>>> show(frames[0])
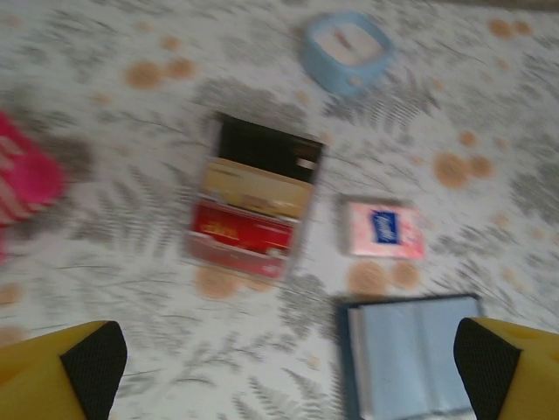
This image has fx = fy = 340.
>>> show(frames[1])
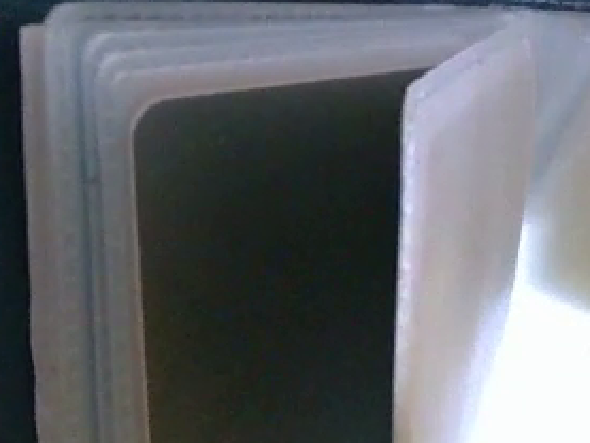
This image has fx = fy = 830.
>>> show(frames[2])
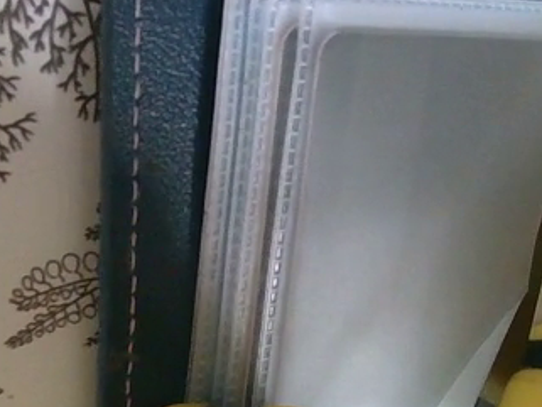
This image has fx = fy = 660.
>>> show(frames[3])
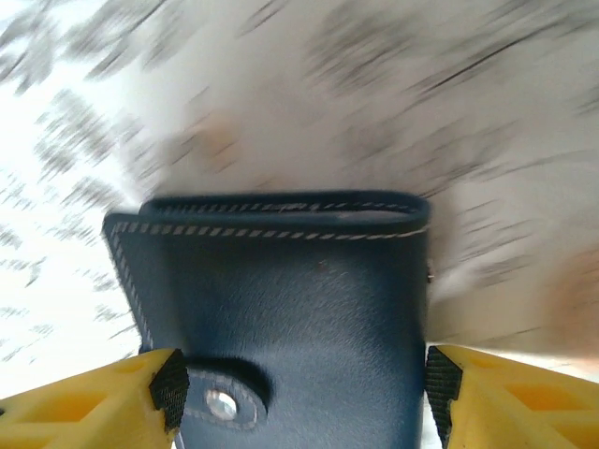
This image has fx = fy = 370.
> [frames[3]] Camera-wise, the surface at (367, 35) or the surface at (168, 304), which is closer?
The surface at (367, 35).
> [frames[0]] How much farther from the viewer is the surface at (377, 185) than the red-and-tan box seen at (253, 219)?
9 cm.
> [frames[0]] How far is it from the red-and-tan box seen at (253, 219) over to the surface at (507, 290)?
28 cm.
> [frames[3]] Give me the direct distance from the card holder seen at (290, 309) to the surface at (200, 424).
6 cm.
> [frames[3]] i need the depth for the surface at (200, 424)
11 cm.
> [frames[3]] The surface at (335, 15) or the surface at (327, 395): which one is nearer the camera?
The surface at (335, 15).
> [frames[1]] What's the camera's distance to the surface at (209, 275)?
8 cm.
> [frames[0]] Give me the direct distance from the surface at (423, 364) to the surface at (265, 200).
21 cm.
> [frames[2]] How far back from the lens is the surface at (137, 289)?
8 cm.
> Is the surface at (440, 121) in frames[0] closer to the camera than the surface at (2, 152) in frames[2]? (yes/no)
No.
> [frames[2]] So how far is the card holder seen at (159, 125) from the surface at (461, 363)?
7 cm.
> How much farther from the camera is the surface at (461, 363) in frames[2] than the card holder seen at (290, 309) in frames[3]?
3 cm.
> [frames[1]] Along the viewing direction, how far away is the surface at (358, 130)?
9 cm.
